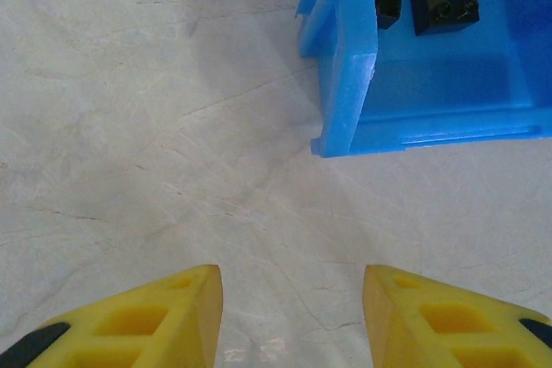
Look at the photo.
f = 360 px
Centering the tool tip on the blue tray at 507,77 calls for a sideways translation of 14.2 cm right.
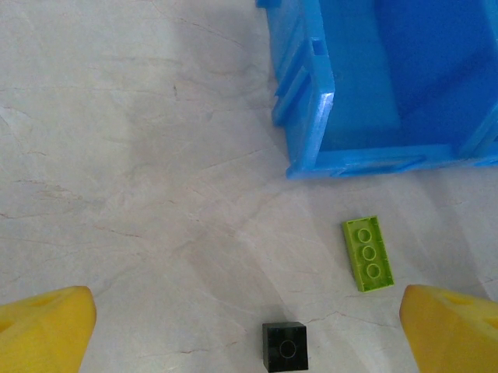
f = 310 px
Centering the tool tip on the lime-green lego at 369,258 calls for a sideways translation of 11.3 cm right.
